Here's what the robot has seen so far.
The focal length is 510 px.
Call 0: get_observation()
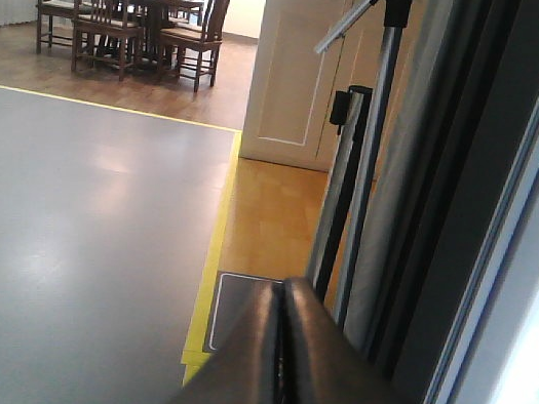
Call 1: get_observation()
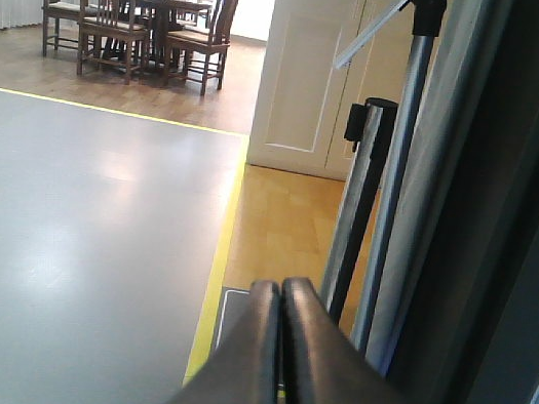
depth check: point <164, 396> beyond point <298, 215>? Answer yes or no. No
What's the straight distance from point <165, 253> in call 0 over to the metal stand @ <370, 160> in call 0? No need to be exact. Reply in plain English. ~1.4 m
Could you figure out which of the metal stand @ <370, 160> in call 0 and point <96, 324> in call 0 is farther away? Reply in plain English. Point <96, 324> in call 0 is further.
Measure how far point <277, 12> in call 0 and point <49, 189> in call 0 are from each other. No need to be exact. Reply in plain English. Somewhere around 1.5 m.
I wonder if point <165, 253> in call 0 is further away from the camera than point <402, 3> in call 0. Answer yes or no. Yes
